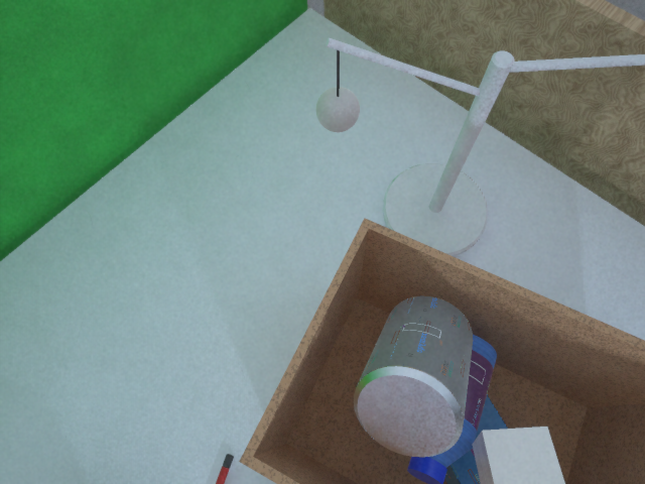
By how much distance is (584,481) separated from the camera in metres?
0.452

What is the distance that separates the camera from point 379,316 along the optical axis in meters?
0.555

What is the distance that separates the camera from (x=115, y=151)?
2.146ft

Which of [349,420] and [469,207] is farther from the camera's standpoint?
[469,207]

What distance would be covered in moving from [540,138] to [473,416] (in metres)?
0.463

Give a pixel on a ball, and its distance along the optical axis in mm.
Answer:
(338, 109), 390 mm

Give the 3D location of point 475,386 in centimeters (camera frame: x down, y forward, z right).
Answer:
(12.5, 39.1, 13.2)

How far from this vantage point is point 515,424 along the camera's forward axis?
1.656 ft

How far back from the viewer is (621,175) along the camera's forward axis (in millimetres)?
618

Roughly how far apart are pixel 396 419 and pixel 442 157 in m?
0.429

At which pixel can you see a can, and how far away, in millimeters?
[417, 378], 287 millimeters

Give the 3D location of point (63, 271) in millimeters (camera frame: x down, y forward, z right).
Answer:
(39, 591, -339)

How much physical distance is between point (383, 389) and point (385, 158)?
0.408 m

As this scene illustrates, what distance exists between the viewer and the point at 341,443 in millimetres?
502

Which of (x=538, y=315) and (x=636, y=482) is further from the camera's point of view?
(x=636, y=482)

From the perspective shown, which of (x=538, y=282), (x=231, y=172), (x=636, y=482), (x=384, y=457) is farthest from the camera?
(x=231, y=172)

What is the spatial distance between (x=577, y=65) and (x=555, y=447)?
1.293ft

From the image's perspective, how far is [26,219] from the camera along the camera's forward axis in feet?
2.002

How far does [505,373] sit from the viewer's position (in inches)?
20.67
